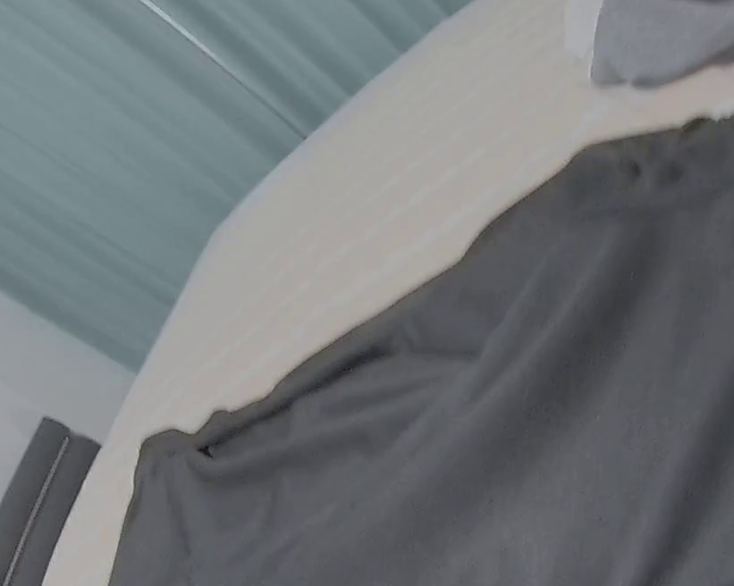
the point at x=252, y=396 range from camera:
382 mm
the point at x=459, y=146 depth (from camera):
418 mm
depth of the point at x=486, y=237:
238 mm
the point at x=641, y=515 camera distance:
107 mm
distance the point at x=252, y=396 to the point at x=641, y=515:
327 mm
further back: the point at x=87, y=217 or the point at x=358, y=48:
The point at x=87, y=217
